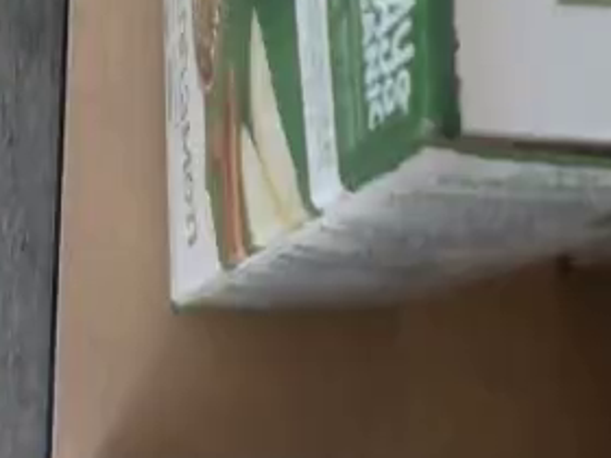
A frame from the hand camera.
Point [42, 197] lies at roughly 0.421 meters from the camera.
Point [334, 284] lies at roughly 0.282 meters from the camera.
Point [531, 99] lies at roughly 0.154 meters from the camera.
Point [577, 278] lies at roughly 0.368 meters from the camera.
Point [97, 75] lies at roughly 0.352 meters from the camera.
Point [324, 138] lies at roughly 0.189 meters from the camera.
